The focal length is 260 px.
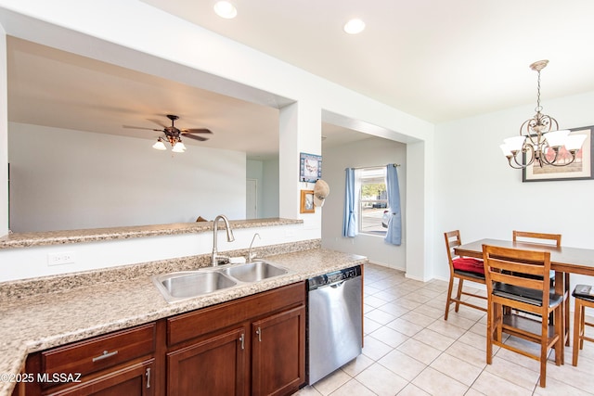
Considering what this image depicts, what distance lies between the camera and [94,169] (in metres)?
4.82

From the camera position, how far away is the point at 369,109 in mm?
3117

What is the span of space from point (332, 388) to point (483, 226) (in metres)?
3.26

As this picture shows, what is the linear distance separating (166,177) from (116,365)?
5.05 metres

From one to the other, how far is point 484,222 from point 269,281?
3.63m

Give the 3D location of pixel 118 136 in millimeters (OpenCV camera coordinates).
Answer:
(-3485, -1195, 5027)

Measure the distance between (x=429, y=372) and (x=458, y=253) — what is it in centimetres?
115

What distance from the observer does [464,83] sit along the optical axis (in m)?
2.74

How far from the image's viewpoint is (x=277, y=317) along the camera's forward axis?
5.31ft

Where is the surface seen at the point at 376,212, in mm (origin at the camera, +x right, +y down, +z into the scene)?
(1655, 310, 5375)

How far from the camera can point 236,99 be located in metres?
3.10

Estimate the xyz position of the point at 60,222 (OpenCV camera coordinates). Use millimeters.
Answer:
(-4178, 427, 4559)

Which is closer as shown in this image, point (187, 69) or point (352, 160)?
point (187, 69)

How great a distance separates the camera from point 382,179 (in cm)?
522

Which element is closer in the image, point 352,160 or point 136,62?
point 136,62

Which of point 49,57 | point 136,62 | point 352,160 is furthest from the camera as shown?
point 352,160

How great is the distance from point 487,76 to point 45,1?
3479 millimetres

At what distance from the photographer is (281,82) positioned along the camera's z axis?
2289 mm

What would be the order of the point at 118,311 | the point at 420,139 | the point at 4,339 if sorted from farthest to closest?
the point at 420,139 > the point at 118,311 > the point at 4,339

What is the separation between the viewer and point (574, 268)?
197cm

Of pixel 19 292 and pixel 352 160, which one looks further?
pixel 352 160

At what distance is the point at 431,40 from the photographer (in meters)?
2.01

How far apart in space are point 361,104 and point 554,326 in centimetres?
278
